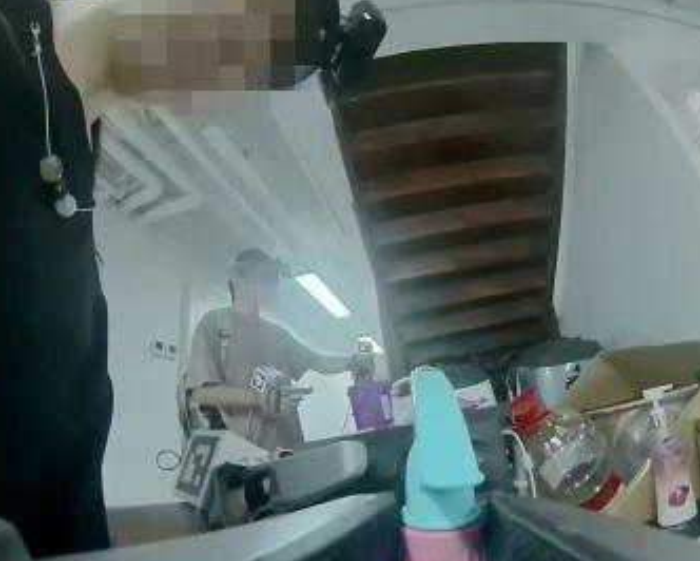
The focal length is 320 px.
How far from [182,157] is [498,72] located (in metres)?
1.665

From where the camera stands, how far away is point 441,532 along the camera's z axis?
78 mm

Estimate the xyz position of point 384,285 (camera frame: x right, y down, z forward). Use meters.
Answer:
(0.231, 0.033, 2.184)

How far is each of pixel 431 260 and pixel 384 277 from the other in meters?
0.323

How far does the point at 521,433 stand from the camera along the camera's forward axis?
0.600 metres

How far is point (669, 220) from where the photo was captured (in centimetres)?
89.8

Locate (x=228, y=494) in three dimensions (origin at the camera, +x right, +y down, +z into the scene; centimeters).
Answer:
(-10.0, 15.2, 21.0)

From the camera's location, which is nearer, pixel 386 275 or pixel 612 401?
pixel 612 401

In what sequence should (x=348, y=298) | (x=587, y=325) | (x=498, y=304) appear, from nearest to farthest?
(x=587, y=325)
(x=498, y=304)
(x=348, y=298)

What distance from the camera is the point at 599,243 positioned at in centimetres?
145.2

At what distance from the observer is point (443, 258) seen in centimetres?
202.8

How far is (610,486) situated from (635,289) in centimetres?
115.5

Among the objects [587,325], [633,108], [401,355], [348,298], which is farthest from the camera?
[348,298]

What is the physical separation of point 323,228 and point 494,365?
1680 millimetres

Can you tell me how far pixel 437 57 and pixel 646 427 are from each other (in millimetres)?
1720

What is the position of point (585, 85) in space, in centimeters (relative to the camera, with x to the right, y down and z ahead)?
(115.2, -112.6, 132.2)

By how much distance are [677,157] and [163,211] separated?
8.561 ft

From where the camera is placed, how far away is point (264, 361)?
1.222 meters

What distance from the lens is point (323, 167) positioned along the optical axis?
1922 millimetres

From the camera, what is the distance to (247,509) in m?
0.204

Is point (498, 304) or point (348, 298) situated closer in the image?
point (498, 304)

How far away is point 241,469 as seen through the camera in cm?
21.8
